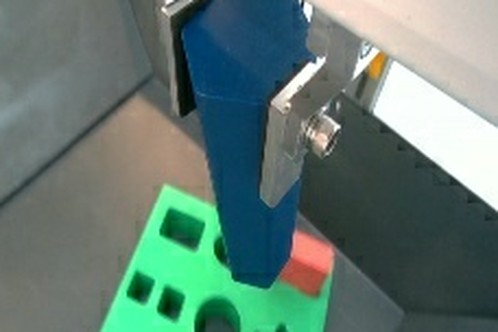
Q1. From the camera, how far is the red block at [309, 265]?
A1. 14.2 inches

